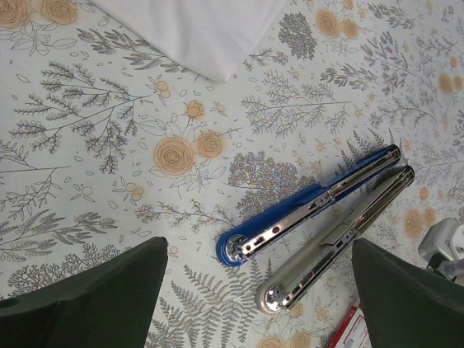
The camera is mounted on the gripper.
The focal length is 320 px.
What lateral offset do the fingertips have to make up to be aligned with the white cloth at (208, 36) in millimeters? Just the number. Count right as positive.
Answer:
-53
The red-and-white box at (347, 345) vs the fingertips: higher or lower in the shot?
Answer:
lower
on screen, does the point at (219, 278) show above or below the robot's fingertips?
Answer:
below
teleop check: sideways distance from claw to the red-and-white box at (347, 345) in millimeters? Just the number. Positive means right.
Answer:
+106
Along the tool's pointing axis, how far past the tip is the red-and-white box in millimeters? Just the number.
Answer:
36
